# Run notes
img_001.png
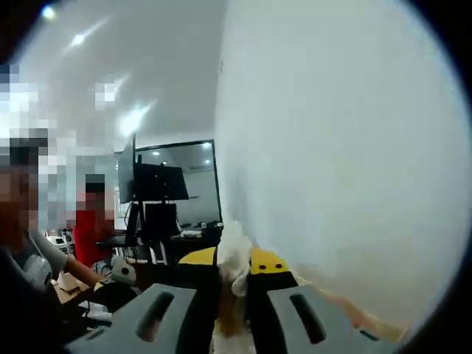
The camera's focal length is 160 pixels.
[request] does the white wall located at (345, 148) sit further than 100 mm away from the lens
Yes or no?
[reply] Yes
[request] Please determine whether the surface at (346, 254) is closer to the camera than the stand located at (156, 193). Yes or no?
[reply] Yes
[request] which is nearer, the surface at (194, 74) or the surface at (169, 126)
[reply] The surface at (194, 74)
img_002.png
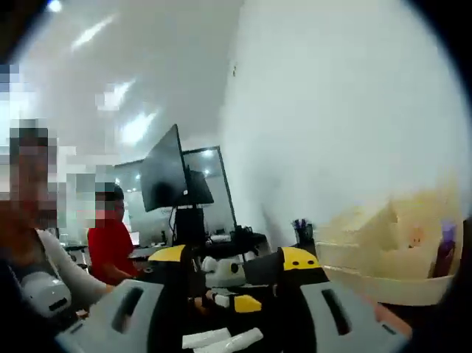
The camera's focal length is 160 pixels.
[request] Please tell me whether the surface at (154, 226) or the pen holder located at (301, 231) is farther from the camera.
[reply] The surface at (154, 226)
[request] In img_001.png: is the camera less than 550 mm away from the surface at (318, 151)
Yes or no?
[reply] Yes
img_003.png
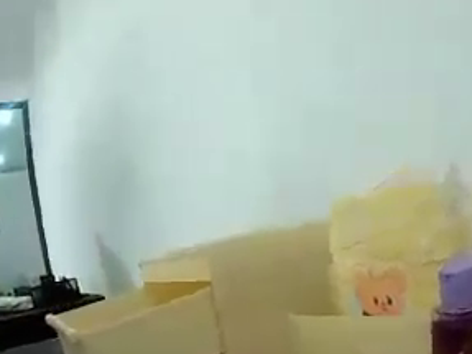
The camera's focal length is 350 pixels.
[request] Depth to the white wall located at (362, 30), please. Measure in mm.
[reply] ~423 mm
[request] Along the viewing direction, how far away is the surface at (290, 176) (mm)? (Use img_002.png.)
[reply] ~832 mm
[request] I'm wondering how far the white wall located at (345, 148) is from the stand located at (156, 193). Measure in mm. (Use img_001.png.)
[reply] ~1233 mm
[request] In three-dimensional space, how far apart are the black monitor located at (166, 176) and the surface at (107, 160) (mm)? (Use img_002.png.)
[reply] ~2421 mm
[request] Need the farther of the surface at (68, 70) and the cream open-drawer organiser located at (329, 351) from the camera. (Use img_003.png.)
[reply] The surface at (68, 70)
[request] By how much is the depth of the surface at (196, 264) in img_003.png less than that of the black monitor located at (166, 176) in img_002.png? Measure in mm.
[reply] 463 mm
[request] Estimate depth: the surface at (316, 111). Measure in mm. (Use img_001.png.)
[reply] ~248 mm
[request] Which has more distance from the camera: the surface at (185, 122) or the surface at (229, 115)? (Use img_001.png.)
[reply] The surface at (185, 122)
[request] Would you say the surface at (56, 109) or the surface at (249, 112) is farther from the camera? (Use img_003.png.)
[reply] The surface at (56, 109)
